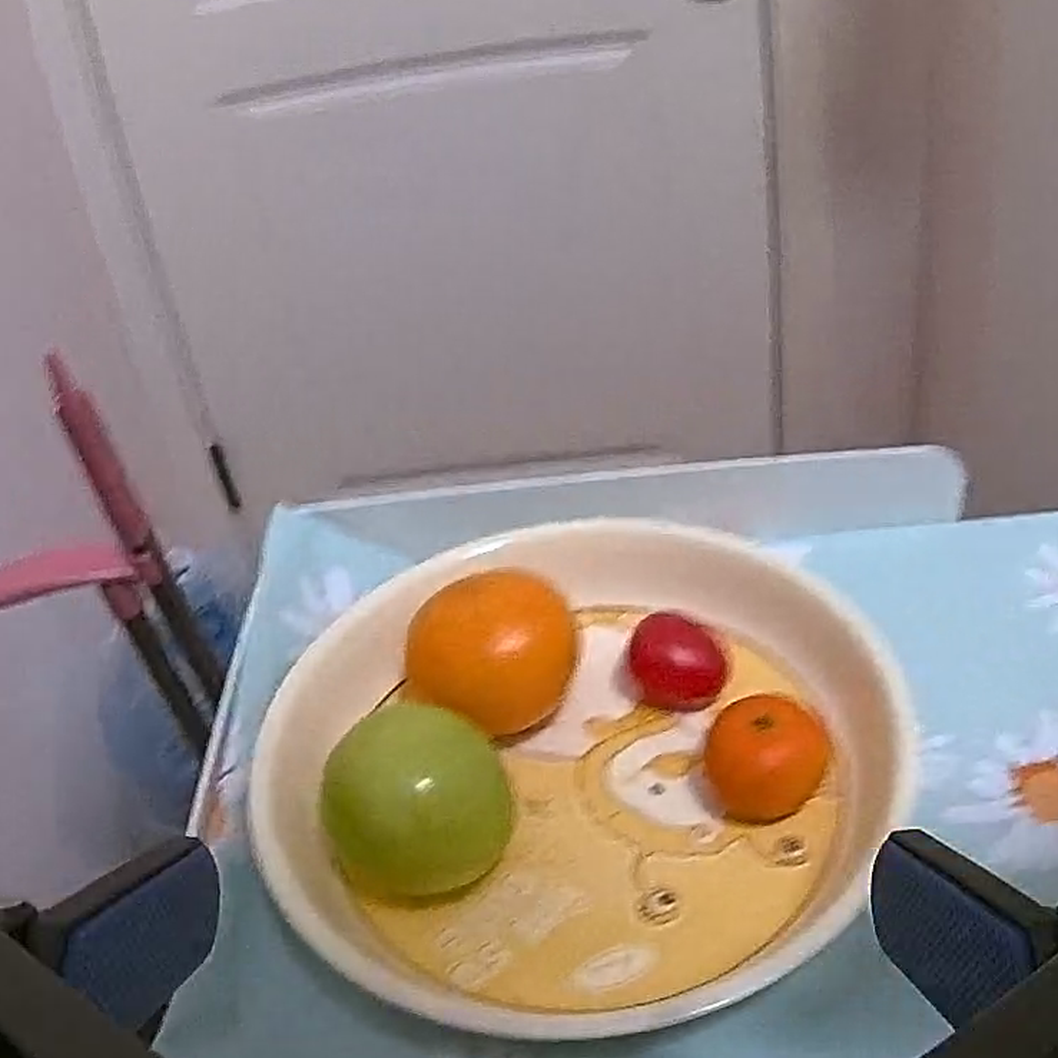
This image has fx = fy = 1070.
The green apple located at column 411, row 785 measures 0.05 metres across.
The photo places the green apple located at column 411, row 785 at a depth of 0.29 metres.
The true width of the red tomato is 0.03 metres.
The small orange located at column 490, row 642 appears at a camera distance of 0.33 metres.
